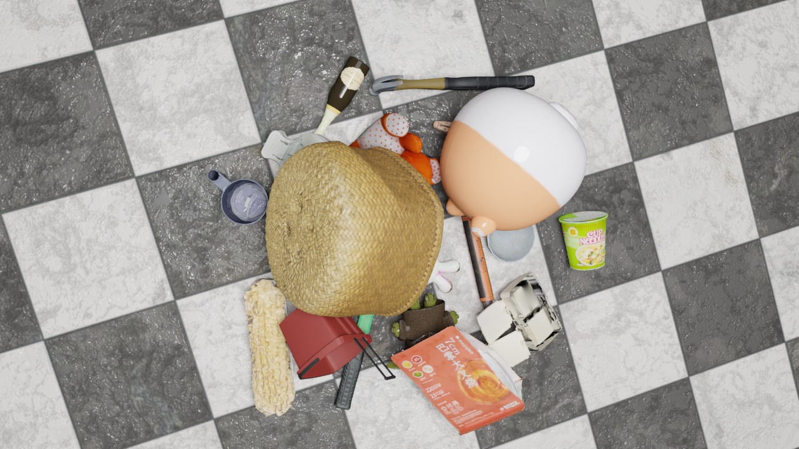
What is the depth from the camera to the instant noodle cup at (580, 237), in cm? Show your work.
Edge pixels: (583, 211), (583, 270)
Physical size parallel to the image plane ≈ 12.4 cm
Apparent size = 270 - 211 = 59 px
Focal length ≈ 570 px
Distance = focal length × physical size / apparent size = 570 × 12.4 / 59 = 119.8 cm
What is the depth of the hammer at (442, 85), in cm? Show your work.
Edge pixels: (370, 85), (534, 80)
Physical size parallel to the image plane ≈ 32.7 cm
Apparent size = √((534 - 370)² + (85 - 80)²) = 164 px
Distance = focal length × physical size / apparent size = 570 × 32.7 / 164 = 113.7 cm
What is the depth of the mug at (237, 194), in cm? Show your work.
Edge pixels: (208, 172), (264, 215)
Physical size parallel to the image plane ≈ 13.2 cm
Apparent size = √((264 - 208)² + (215 - 172)²) = 71 px
Distance = focal length × physical size / apparent size = 570 × 13.2 / 71 = 106.0 cm
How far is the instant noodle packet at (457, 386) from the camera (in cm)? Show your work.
Edge pixels: (427, 337), (503, 418)
Physical size parallel to the image plane ≈ 21.3 cm
Apparent size = √((503 - 427)² + (418 - 337)²) = 111 px
Distance = focal length × physical size / apparent size = 570 × 21.3 / 111 = 109.4 cm
